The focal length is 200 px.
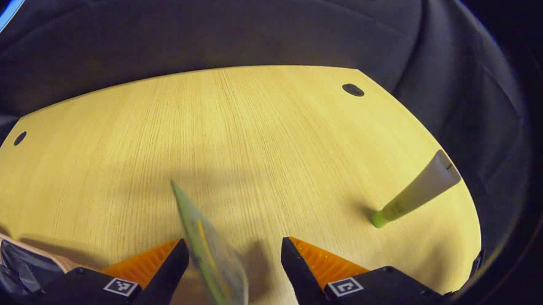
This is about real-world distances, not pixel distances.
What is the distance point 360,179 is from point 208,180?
196 mm

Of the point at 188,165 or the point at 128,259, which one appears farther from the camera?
the point at 188,165

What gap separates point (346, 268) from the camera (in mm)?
93

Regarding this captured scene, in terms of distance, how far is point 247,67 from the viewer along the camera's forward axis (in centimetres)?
40.6

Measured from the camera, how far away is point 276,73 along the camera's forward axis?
406 mm

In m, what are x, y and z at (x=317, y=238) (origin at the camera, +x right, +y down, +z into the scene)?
(0.052, 0.102, 0.187)

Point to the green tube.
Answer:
(414, 191)

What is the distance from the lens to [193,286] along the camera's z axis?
5.19 inches

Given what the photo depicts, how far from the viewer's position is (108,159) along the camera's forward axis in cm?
20.5

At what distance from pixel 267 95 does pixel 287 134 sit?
0.111 meters

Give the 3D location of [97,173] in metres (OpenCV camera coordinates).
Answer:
(-0.230, 0.034, 0.186)

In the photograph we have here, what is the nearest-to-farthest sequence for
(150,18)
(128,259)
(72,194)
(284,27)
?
(128,259) < (72,194) < (150,18) < (284,27)

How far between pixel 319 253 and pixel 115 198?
22.5 cm

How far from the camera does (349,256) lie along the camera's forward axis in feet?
0.576

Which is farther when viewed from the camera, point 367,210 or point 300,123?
point 300,123

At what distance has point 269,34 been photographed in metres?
0.335

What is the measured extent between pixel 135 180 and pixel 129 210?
0.044 meters

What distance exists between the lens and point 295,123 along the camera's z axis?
301mm
